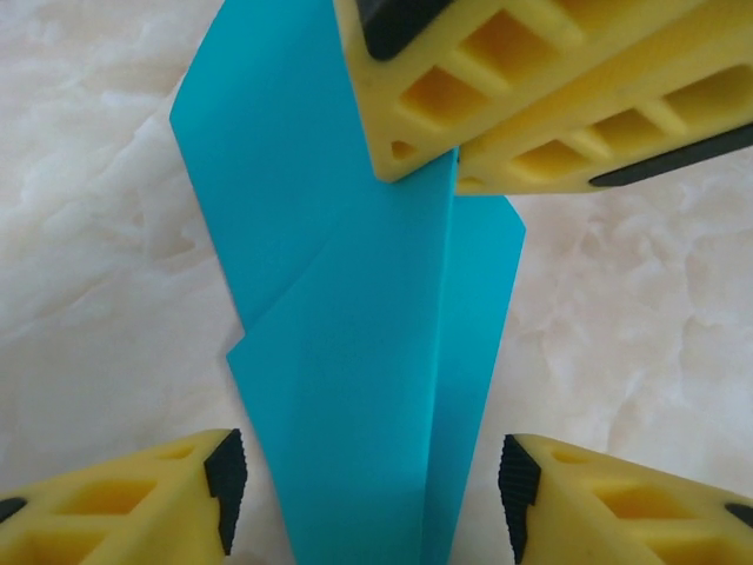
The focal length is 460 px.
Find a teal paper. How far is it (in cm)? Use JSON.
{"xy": [370, 285], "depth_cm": 9.4}
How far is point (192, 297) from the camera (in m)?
0.143
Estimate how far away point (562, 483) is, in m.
0.071
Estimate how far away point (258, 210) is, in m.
0.137
